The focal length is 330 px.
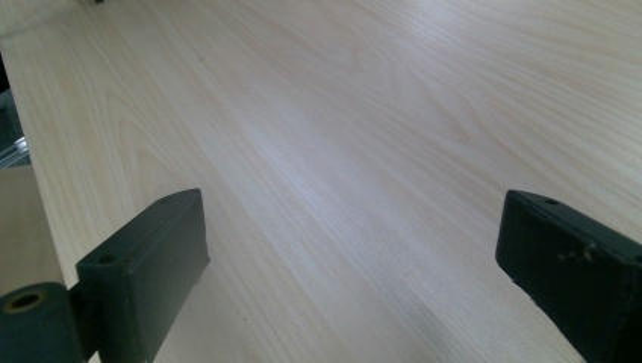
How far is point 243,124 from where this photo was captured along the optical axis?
230 millimetres

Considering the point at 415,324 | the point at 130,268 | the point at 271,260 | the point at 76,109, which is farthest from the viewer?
the point at 76,109

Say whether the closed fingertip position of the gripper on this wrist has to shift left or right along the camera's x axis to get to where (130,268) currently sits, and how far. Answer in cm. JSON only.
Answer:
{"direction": "left", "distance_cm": 4.4}

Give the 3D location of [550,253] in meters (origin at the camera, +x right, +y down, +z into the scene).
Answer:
(0.055, 0.017, 0.079)

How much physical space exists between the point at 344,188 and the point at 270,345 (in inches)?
3.57

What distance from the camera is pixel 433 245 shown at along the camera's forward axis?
0.550 feet

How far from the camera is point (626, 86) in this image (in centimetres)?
20.2

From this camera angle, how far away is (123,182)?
21.8cm

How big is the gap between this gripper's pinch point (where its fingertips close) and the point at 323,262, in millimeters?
69

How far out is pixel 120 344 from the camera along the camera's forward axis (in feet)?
0.205

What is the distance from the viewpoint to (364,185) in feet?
0.629

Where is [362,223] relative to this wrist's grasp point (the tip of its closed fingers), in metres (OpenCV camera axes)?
(0.014, 0.016, 0.067)

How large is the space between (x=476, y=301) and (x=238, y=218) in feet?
0.429

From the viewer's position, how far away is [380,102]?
0.223m

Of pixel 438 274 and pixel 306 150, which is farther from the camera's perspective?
pixel 306 150

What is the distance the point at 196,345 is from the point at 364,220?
105mm

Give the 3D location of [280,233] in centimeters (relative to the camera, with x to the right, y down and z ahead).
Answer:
(-2.2, 2.9, 18.3)

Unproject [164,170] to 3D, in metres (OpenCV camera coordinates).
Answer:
(-0.104, -0.007, 0.218)

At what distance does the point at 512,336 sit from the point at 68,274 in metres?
0.234

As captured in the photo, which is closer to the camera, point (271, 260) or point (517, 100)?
point (271, 260)

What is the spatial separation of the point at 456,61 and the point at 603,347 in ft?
0.685

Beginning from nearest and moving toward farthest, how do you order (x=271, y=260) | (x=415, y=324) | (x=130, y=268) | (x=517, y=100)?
(x=130, y=268) → (x=415, y=324) → (x=271, y=260) → (x=517, y=100)

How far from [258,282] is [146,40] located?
0.260 m

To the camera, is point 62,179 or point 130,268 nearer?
point 130,268

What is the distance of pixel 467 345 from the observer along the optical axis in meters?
0.143

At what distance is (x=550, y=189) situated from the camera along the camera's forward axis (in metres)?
0.174

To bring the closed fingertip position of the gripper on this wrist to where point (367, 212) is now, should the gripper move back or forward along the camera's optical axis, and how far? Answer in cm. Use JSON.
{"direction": "forward", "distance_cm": 7.0}
